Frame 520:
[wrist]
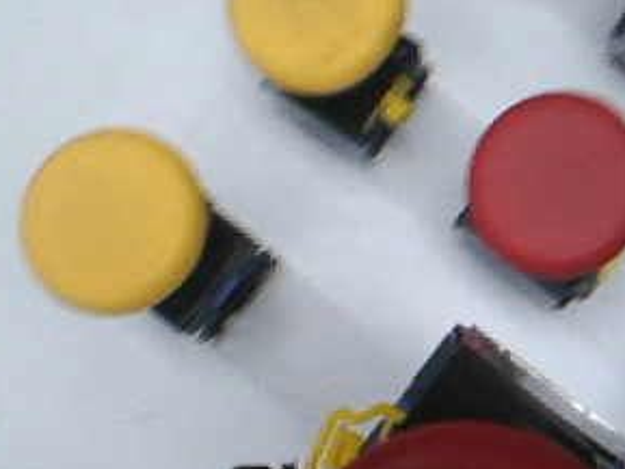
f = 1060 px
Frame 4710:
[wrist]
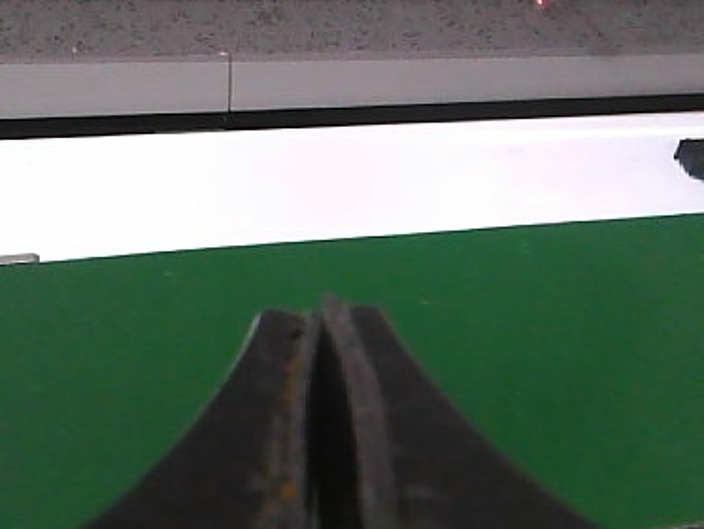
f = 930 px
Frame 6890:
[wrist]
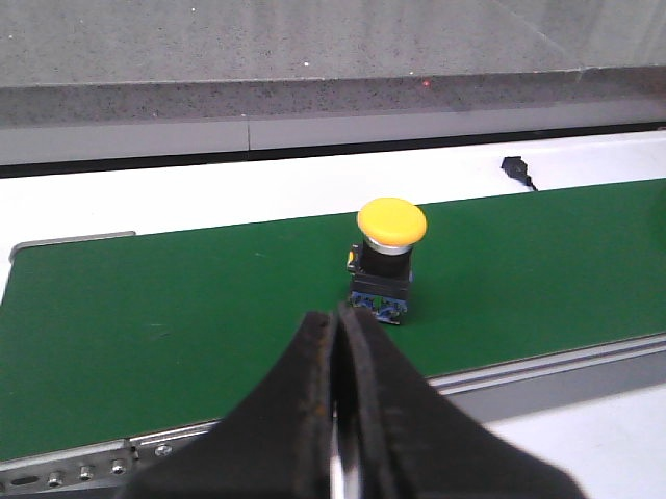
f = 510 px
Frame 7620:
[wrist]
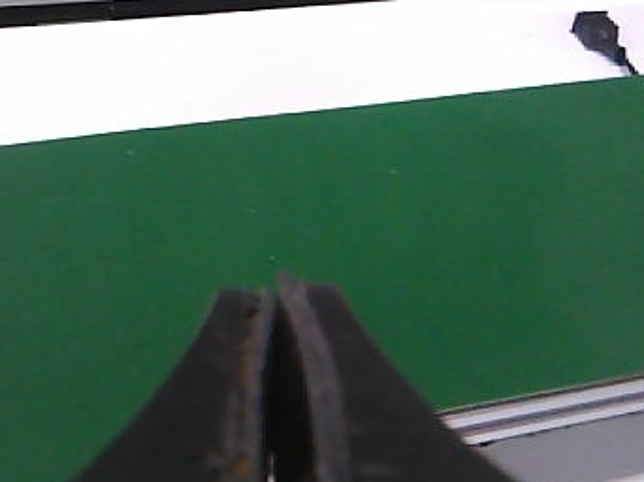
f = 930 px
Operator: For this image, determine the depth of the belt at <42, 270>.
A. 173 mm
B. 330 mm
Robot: B. 330 mm
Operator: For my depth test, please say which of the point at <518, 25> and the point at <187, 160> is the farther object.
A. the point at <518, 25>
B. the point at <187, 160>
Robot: A. the point at <518, 25>
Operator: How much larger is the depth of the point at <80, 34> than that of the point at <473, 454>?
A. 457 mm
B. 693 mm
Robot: A. 457 mm
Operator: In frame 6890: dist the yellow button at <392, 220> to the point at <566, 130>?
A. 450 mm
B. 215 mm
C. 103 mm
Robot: A. 450 mm
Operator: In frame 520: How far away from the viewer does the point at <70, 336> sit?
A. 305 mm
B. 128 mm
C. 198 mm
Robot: A. 305 mm
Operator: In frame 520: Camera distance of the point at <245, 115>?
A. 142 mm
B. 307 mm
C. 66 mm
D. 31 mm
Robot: B. 307 mm
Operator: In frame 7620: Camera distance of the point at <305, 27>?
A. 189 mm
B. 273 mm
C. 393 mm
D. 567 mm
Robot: D. 567 mm
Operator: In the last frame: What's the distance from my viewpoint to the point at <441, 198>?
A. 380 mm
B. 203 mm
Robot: A. 380 mm
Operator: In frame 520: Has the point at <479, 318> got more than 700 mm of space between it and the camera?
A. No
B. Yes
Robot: A. No
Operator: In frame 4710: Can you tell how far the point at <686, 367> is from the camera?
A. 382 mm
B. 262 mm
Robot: A. 382 mm
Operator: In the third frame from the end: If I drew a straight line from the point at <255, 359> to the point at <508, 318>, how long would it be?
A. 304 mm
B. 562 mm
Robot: A. 304 mm
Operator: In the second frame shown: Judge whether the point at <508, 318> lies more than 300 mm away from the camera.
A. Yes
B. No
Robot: A. Yes
